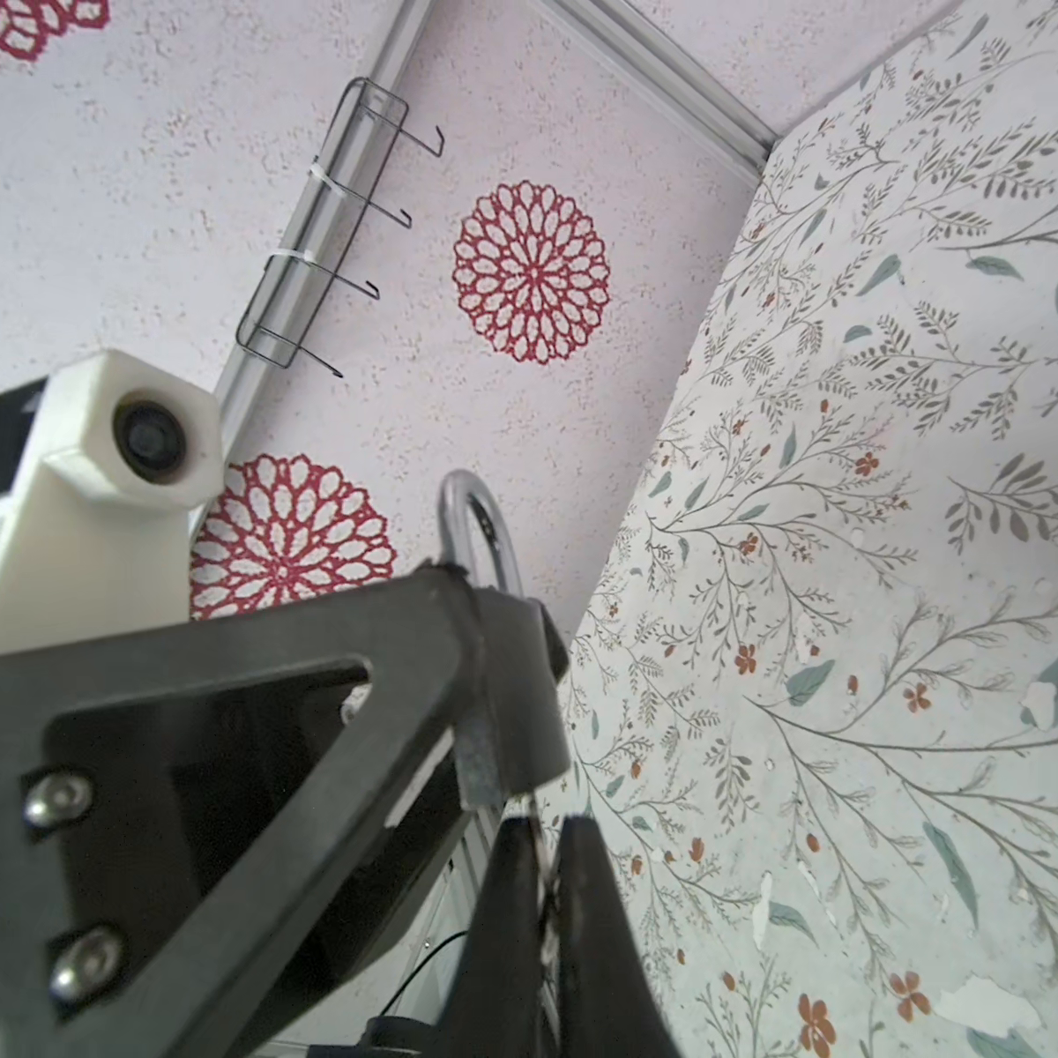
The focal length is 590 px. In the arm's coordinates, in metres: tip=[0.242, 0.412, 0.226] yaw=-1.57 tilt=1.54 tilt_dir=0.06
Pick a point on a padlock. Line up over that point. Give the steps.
Padlock: pixel (515, 686)
Going straight down, the gripper lands at: (544, 852)
Gap right in the image ≈ 0.020 m, ignoring height (the point only appears left of the landing spot because of the viewpoint)
Gap up in the image ≈ 0.009 m
Image right, in the arm's axes = (cos(yaw), sin(yaw)) = (cos(-1.57), sin(-1.57)) = (0.001, -1.000)
Image up, in the arm's axes = (-sin(yaw), cos(yaw)) = (1.000, 0.001)
Move = gap right × image right + gap up × image up = 0.020 × (0.001, -1.000) + 0.009 × (1.000, 0.001) = (0.009, -0.020) m
Target = tip + move = (0.242, 0.412) + (0.009, -0.020) = (0.251, 0.392) m
Distance to move = √(0.009² + (-0.020)²) = 0.022 m
Already lined up (within 0.02 m)? 0.022 ≥ 0.02, so no
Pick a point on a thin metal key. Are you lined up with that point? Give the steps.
Thin metal key: pixel (546, 880)
Going straight down, the gripper lands at: (544, 852)
Gap right in the image ≈ 0.010 m
Gap up in the image ≈ -0.011 m
Image right, in the arm's axes = (cos(yaw), sin(yaw)) = (cos(-1.57), sin(-1.57)) = (0.001, -1.000)
Image up, in the arm's axes = (-sin(yaw), cos(yaw)) = (1.000, 0.001)
Move = gap right × image right + gap up × image up = 0.010 × (0.001, -1.000) + (-0.011) × (1.000, 0.001) = (-0.011, -0.010) m
Target = tip + move = (0.242, 0.412) + (-0.011, -0.010) = (0.231, 0.402) m
Distance to move = √((-0.011)² + (-0.010)²) = 0.015 m
Lined up (within 0.02 m)? 0.015 < 0.02, so yes
